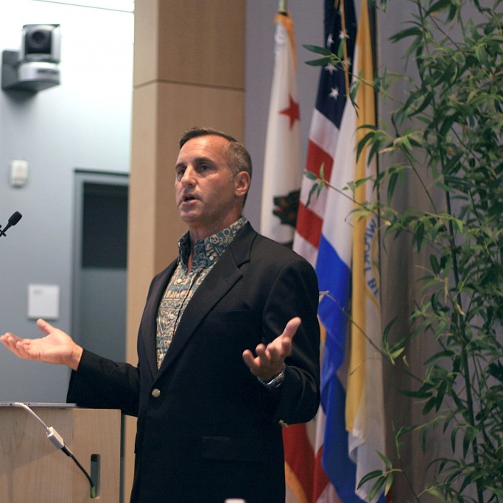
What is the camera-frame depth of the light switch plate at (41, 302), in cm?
602.0
